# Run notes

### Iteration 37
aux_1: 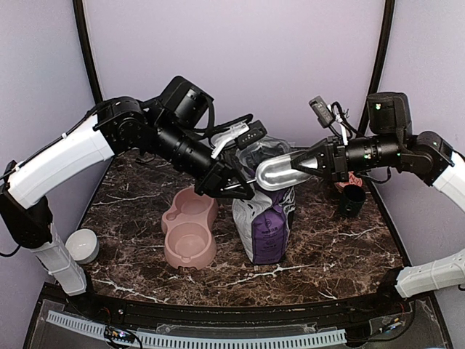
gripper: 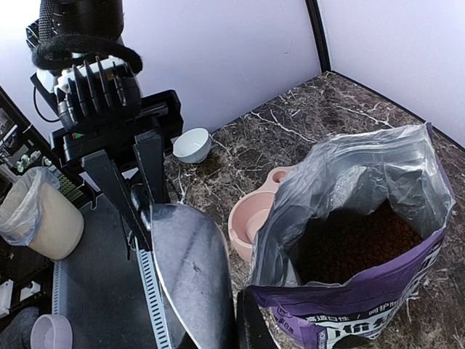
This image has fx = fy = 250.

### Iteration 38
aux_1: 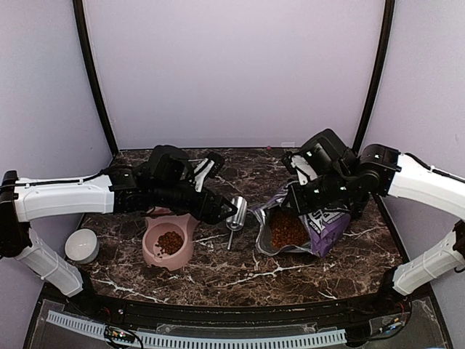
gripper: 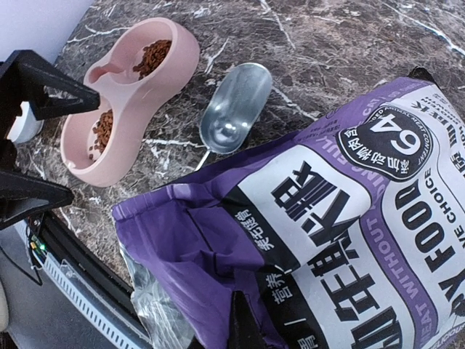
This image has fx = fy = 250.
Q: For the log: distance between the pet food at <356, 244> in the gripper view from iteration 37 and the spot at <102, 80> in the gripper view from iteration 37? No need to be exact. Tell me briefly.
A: About 0.33 m apart.
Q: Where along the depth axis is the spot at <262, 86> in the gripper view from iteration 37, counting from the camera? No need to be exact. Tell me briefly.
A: 0.83 m from the camera.
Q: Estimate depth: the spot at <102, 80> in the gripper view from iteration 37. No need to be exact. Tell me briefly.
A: Maybe 0.08 m.
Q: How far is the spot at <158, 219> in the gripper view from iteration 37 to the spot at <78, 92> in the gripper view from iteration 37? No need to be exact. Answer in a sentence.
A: It comes to 0.06 m.
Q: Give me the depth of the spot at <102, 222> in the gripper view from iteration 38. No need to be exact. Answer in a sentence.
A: It's roughly 0.37 m from the lens.
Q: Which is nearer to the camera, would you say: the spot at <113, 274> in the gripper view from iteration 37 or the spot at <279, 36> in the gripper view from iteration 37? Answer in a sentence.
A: That's the spot at <113, 274> in the gripper view from iteration 37.
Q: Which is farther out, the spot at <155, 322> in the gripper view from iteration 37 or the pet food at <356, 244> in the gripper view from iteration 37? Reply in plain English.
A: Probably the spot at <155, 322> in the gripper view from iteration 37.
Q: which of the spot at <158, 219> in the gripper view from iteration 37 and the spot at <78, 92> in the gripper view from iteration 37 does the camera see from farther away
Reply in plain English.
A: The spot at <158, 219> in the gripper view from iteration 37, by depth.
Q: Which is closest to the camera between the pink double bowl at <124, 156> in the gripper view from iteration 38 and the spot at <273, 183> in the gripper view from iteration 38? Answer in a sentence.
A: I'd say the spot at <273, 183> in the gripper view from iteration 38.
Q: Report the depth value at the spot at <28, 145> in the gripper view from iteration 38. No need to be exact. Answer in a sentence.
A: The camera is 0.48 m from the spot at <28, 145> in the gripper view from iteration 38.
